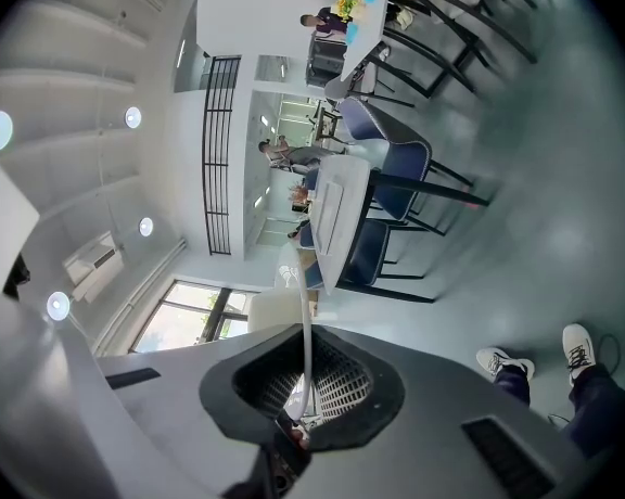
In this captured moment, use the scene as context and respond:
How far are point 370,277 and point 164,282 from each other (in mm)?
5834

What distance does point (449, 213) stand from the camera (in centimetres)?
83.9

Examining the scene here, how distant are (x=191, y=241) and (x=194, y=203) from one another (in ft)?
5.07

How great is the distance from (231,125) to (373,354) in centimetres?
522.8

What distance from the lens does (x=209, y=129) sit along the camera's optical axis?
11.108 ft

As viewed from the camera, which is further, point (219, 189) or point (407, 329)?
point (219, 189)

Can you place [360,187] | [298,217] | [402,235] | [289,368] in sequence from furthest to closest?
[298,217], [402,235], [360,187], [289,368]

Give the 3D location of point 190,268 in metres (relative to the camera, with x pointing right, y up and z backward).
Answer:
(-4.093, -0.659, -4.719)

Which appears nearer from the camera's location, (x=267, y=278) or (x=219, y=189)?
(x=219, y=189)

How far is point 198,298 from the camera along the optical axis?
14.005 ft

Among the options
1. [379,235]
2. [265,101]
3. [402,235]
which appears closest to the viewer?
[379,235]

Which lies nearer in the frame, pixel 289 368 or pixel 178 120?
pixel 289 368

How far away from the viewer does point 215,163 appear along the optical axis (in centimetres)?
395.0

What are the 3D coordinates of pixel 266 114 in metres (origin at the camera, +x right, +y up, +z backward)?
(-1.476, 4.389, -4.286)

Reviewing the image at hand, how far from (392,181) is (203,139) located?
523.2cm

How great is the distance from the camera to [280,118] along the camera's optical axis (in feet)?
16.07

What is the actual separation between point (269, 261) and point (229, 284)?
1705 millimetres

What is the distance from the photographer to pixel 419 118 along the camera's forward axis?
101.5 centimetres

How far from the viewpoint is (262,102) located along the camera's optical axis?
12.129ft

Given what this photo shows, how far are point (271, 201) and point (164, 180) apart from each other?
4.33 metres

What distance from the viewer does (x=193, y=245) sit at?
530.2 centimetres

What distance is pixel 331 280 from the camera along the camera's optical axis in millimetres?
759

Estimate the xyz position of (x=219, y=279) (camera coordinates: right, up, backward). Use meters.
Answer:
(-2.938, -0.961, -4.737)
